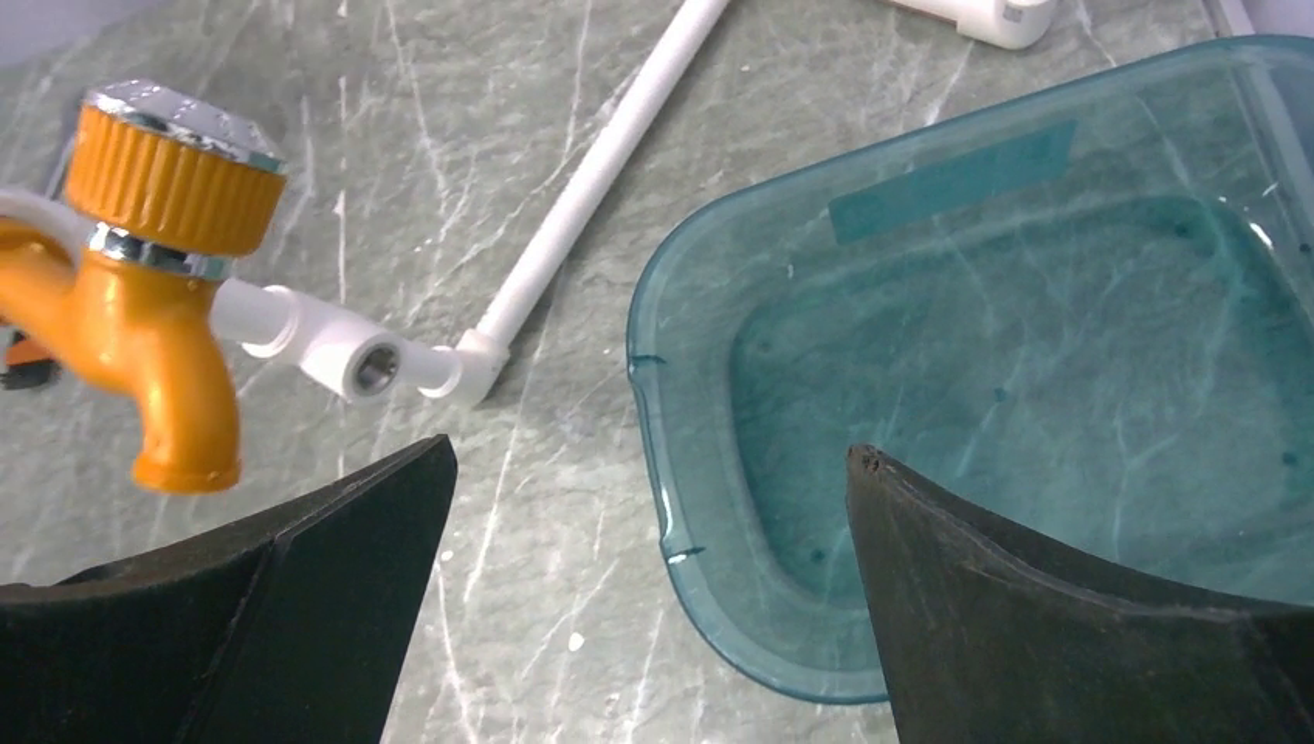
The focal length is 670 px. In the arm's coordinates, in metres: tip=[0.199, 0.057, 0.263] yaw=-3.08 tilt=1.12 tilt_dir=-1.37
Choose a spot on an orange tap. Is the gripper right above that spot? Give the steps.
Orange tap: pixel (175, 169)
Where the gripper would land: (791, 498)
Gap right in the image ≈ -0.086 m
Gap up in the image ≈ 0.056 m
Image right, in the arm's axes = (cos(yaw), sin(yaw)) = (cos(-3.08), sin(-3.08)) = (-0.998, -0.062)
Image up, in the arm's axes = (-sin(yaw), cos(yaw)) = (0.062, -0.998)
Move = gap right × image right + gap up × image up = -0.086 × (-0.998, -0.062) + 0.056 × (0.062, -0.998) = (0.089, -0.051) m
Goal = tip + move = (0.199, 0.057) + (0.089, -0.051) = (0.288, 0.006) m
Length of the move = √(0.089² + (-0.051)²) = 0.103 m
Lined up (within 0.02 m)? 0.103 ≥ 0.02, so no
